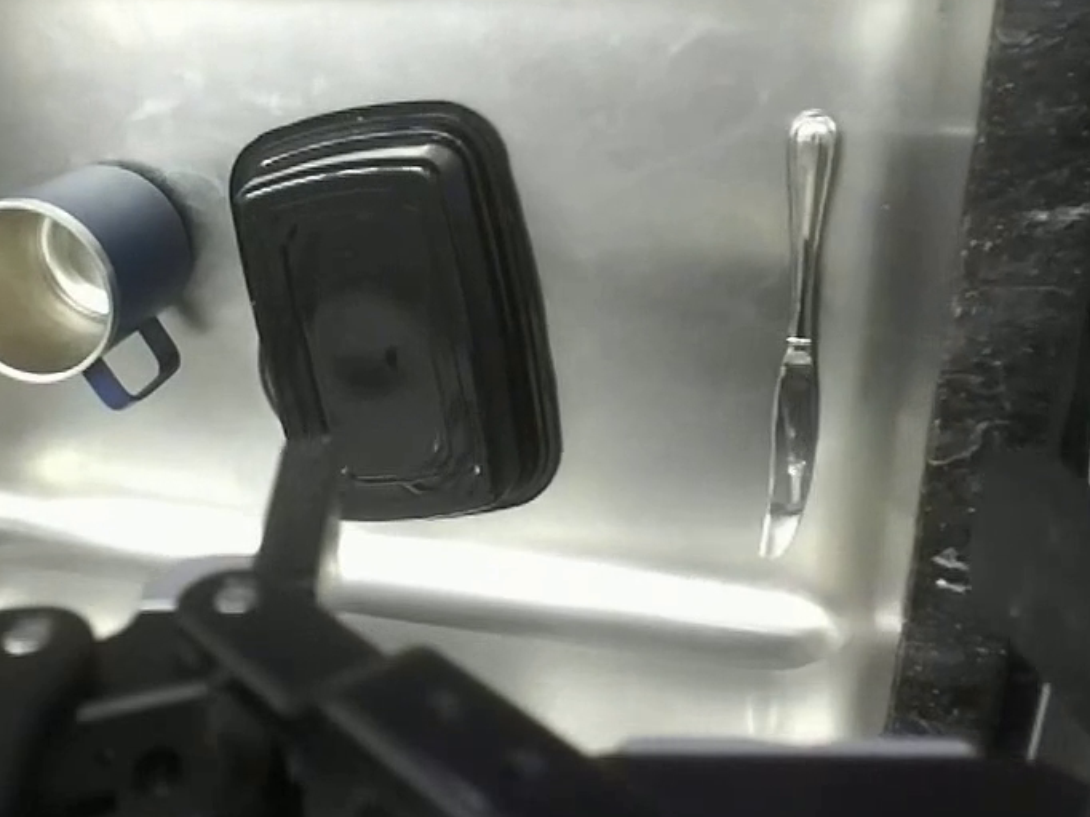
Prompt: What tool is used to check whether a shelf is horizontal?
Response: A spirit level

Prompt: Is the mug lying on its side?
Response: Yes, it's on its side.

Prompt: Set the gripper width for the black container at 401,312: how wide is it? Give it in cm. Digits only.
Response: 14.4

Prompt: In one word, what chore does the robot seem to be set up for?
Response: Dishwashing

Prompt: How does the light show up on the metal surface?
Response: As bright, glaring reflections

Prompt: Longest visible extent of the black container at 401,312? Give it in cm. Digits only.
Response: 21.5

